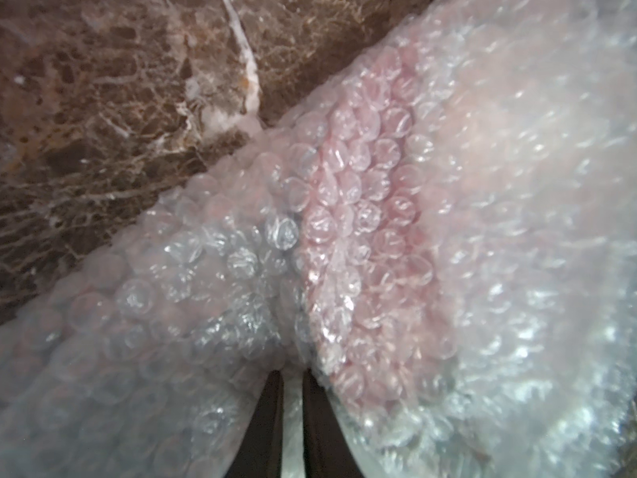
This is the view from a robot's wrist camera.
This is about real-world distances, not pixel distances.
The direct distance between pixel (248, 28) and pixel (94, 235) works out to nine centimetres.
From the lens, pixel (254, 42) is about ten centimetres away.
Pixel (115, 221) appears at a camera distance of eight centimetres.
Straight-line distance, pixel (254, 42) to pixel (149, 171): six centimetres.
Measured in 3D, the distance from pixel (221, 48) to pixel (115, 221) is seven centimetres.
